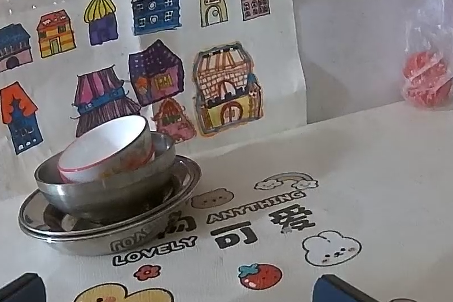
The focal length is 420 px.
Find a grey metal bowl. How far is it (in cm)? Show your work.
Position in the image: (116, 198)
Endpoints: (46, 197), (169, 168)
Apparent size = sqrt((169 - 46)**2 + (197 - 168)**2) = 126 px
True size ~ 10.7 cm
Distance = focal length * true size / apparent size = 420 * 10.7 / 126 = 35.7 cm
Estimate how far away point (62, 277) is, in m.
0.32
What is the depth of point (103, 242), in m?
0.32
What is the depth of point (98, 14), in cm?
44.4
